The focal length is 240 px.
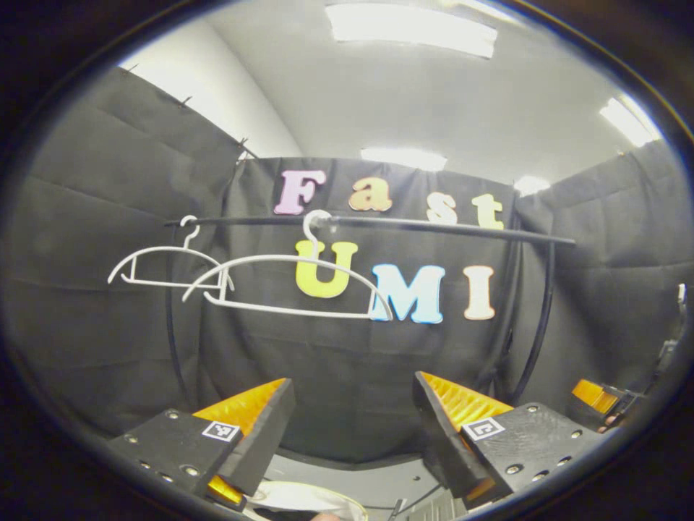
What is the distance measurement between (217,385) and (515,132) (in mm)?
3824

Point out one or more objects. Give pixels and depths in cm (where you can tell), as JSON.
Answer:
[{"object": "black rail", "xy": [394, 223], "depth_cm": 37.1}, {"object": "laundry hamper", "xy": [311, 497]}]

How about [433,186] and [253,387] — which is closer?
[253,387]

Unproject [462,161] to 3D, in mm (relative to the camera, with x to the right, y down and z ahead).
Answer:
(1673, -1657, 2775)

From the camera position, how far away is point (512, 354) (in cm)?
90.6

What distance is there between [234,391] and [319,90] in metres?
3.09

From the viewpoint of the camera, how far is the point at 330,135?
281.3 centimetres

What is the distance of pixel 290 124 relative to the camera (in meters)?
2.54

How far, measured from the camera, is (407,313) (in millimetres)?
1136

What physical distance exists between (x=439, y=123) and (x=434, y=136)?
297 millimetres

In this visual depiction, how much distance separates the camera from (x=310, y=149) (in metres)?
3.22

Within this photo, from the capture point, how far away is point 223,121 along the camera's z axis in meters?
1.41

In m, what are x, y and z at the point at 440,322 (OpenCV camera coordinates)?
(0.492, 0.368, 1.102)

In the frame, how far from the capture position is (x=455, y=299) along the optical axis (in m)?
1.11

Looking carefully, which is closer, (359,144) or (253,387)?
(253,387)

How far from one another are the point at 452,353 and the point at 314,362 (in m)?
0.74

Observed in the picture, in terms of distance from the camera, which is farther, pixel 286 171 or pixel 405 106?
pixel 405 106

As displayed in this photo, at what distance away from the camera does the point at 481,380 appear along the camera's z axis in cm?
101.9
